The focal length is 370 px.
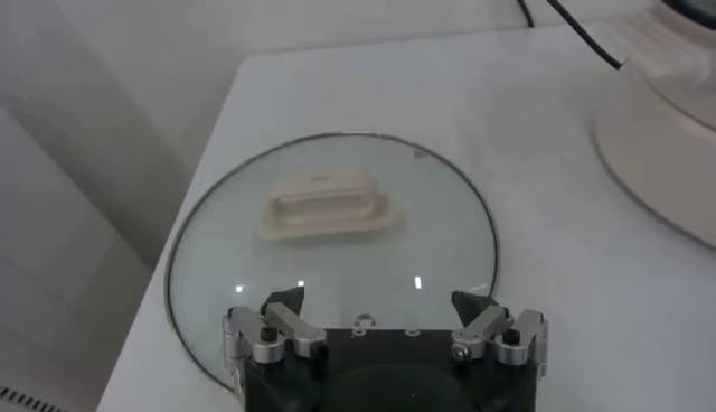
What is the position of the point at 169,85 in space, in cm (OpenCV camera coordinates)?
(-31.4, -20.0, 60.2)

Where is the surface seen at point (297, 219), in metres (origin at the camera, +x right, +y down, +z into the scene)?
(-0.050, 0.010, 0.295)

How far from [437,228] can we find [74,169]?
0.744m

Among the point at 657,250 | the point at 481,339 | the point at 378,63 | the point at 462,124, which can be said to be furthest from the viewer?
the point at 378,63

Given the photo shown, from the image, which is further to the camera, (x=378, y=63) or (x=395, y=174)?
(x=378, y=63)

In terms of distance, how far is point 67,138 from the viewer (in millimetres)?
663

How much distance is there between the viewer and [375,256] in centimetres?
30.5

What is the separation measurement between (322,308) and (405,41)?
44.2 centimetres

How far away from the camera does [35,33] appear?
1.754 ft

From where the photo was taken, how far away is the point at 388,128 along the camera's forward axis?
1.397 feet

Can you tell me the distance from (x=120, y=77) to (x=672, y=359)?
754 mm

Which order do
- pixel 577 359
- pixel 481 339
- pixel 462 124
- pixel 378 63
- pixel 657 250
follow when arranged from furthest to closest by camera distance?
pixel 378 63
pixel 462 124
pixel 657 250
pixel 577 359
pixel 481 339

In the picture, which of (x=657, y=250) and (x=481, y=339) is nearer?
(x=481, y=339)

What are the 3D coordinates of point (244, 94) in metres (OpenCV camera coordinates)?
(-0.159, -0.155, 0.504)

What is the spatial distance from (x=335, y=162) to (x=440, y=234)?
13.4cm

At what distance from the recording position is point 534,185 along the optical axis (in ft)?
1.144

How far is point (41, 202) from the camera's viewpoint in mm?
499

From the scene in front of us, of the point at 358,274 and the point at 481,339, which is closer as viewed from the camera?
the point at 481,339

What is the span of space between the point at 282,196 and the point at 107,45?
1.581 ft

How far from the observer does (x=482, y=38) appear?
1.782ft

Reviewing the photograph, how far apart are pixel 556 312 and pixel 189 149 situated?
0.659 meters

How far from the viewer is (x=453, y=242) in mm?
309

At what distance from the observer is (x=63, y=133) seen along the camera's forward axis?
655 millimetres
